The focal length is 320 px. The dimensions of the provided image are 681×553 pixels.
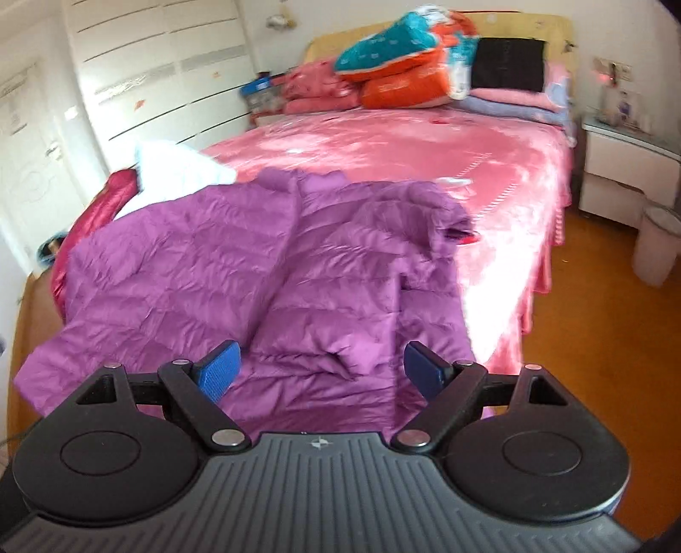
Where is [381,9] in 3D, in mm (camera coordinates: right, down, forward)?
(311, -1769, 1542)

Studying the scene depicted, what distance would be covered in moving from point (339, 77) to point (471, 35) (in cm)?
74.7

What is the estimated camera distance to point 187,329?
0.362 m

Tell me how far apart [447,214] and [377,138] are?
730 mm

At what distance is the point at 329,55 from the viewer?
1.921 metres

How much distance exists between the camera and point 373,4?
1551 mm

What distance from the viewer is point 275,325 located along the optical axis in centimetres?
32.3

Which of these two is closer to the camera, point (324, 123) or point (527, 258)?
point (527, 258)

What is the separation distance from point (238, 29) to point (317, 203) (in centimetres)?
295.2

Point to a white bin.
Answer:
(658, 242)

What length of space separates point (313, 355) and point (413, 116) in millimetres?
1286

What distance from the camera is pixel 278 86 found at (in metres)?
2.363

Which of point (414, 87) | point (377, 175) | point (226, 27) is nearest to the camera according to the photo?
point (377, 175)

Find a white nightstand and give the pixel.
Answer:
(630, 169)

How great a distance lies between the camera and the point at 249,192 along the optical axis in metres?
0.612

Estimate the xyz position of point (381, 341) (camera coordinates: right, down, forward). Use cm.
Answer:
(4.6, 6.1, 30.1)

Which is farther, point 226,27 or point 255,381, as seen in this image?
point 226,27

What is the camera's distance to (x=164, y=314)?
38.1 cm

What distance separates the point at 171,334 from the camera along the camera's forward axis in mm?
353
